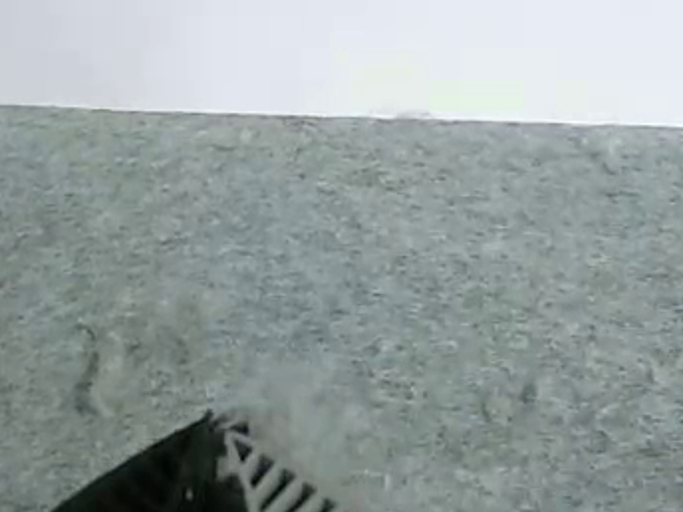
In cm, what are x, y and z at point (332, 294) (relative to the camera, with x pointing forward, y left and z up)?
(33.5, 0.3, -1.5)

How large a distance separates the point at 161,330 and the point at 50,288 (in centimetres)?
5.1

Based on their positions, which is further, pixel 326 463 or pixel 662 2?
pixel 662 2

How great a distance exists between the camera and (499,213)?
387mm

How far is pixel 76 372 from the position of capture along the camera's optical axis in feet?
0.961

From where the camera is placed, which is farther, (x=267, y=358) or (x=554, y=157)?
(x=554, y=157)

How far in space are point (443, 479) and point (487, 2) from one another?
0.249 meters

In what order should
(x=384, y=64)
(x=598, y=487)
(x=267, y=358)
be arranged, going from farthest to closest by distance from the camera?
(x=384, y=64), (x=267, y=358), (x=598, y=487)

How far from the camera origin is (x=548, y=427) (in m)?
0.285

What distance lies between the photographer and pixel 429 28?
437 mm

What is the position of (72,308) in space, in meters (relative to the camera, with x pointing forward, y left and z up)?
(0.320, 0.098, -0.019)

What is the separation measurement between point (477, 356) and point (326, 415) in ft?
0.200

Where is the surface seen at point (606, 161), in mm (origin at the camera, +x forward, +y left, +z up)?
(428, -121, 43)

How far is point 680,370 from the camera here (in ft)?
1.019

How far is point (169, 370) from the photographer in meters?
0.296

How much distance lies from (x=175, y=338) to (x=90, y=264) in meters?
0.057

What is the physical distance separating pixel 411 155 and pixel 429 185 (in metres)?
0.027

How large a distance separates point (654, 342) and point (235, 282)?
151 mm

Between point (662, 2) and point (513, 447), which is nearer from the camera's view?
point (513, 447)

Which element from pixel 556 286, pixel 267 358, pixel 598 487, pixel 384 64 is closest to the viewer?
pixel 598 487

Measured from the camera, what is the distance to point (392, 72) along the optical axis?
1.473ft

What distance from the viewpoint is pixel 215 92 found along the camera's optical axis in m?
0.454

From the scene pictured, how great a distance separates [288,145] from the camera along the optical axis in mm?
427
